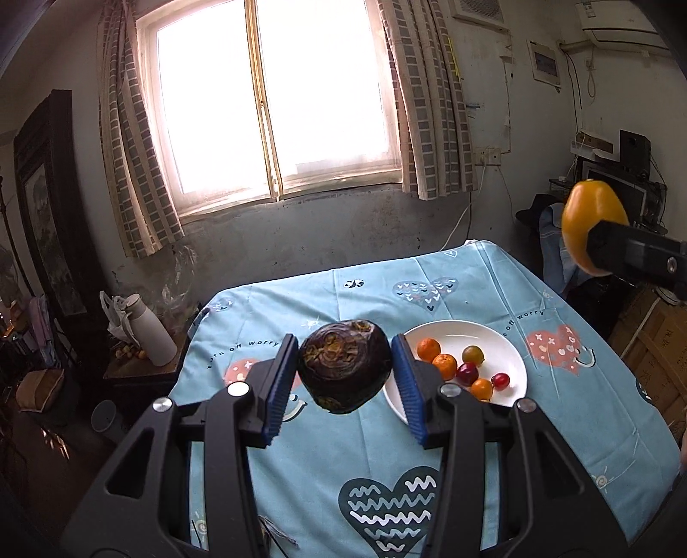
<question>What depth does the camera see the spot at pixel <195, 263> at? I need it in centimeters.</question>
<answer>108.7cm</answer>
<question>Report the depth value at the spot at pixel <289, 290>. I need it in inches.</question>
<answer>27.9in</answer>
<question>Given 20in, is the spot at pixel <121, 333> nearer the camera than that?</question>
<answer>no</answer>
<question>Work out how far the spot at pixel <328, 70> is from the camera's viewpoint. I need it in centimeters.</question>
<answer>86.5cm</answer>
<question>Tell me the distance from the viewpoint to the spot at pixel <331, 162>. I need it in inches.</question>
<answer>41.8in</answer>
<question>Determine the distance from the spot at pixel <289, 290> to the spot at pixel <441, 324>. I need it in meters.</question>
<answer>0.407m</answer>
